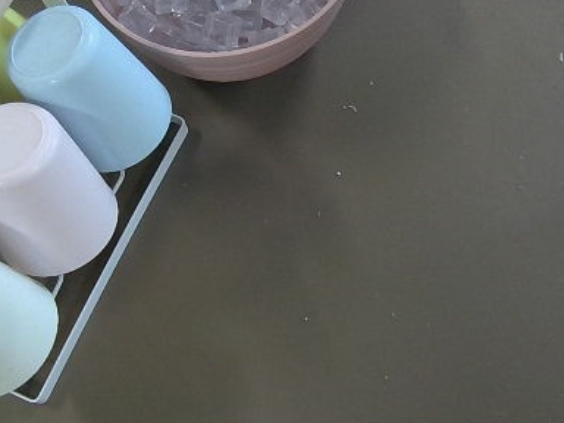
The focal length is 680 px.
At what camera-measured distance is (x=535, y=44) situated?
529mm

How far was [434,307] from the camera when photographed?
1.534ft

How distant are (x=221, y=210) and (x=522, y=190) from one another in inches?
8.56

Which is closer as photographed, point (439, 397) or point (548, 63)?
point (439, 397)

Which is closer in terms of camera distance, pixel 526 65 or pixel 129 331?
pixel 129 331

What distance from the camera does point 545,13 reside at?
53.8cm

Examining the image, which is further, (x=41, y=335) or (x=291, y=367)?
(x=291, y=367)

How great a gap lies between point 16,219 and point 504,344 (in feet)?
1.034

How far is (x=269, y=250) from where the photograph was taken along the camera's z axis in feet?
1.602

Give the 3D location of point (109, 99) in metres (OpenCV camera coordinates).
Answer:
(-0.097, -0.063, 0.384)

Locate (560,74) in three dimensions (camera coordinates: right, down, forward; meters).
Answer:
(0.211, -0.104, 0.520)

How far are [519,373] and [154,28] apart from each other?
1.119ft

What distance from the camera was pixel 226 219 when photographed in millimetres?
498

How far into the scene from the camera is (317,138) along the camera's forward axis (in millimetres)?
515

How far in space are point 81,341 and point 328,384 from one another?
17.3 centimetres

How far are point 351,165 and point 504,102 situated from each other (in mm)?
125

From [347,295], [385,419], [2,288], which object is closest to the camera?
[2,288]

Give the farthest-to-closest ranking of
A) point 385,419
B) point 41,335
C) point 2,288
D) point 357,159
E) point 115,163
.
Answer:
point 357,159, point 385,419, point 115,163, point 41,335, point 2,288

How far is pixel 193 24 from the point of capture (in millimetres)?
490

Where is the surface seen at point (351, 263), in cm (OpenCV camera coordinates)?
(4.9, 3.7, 48.1)

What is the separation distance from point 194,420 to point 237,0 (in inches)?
11.61

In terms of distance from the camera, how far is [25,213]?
1.175 feet

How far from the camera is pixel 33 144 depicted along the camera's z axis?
34.8 centimetres
